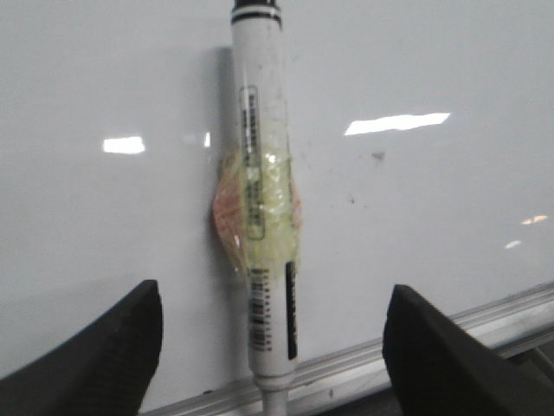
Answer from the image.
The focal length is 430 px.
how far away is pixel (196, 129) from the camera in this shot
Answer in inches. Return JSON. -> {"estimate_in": 5.8}
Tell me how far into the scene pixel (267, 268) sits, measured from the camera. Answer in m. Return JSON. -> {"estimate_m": 0.132}
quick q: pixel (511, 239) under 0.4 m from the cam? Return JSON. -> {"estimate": true}
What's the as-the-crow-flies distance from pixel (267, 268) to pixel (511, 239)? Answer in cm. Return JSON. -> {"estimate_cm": 13.5}
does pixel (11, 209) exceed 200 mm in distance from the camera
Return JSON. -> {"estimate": false}
